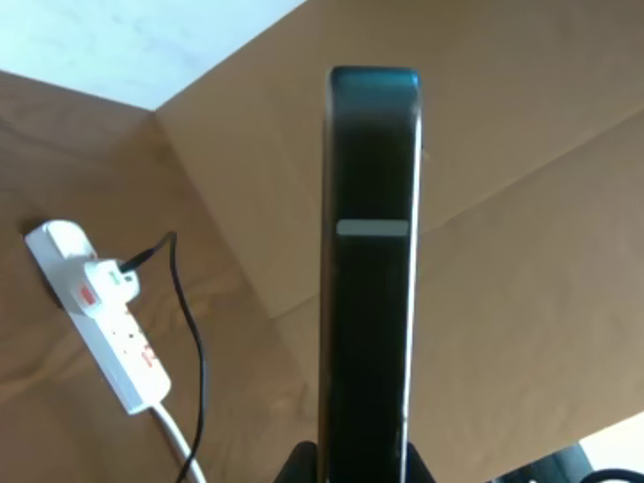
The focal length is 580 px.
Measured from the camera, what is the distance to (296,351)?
3.346 feet

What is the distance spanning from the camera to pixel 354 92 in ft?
0.208

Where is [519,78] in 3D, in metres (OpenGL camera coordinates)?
(0.302, 0.248, -0.872)

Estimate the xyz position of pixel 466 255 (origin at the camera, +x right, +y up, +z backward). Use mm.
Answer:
(233, -23, -917)

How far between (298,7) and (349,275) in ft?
3.167

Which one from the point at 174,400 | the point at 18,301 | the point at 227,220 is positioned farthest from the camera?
the point at 227,220

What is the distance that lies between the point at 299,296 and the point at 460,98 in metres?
0.424

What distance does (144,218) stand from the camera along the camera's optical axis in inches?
32.42

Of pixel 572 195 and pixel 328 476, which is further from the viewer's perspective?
pixel 572 195

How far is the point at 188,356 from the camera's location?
73.1 centimetres

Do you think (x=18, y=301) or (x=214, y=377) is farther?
(x=214, y=377)

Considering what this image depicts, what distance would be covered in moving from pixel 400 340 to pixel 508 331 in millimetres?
903

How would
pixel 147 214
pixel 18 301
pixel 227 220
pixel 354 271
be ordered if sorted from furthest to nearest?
1. pixel 227 220
2. pixel 147 214
3. pixel 18 301
4. pixel 354 271

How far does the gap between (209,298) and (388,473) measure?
824 mm

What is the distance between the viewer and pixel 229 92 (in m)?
1.000

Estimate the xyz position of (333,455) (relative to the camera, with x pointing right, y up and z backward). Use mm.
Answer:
(1, -25, -66)

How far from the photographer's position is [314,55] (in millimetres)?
952

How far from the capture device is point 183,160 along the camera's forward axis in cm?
104.1

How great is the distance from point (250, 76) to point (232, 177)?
0.564ft

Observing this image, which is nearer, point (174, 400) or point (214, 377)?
point (174, 400)

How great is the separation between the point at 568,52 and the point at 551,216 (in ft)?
0.810

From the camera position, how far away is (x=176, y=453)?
2.001 ft

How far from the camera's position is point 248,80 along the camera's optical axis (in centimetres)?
98.7
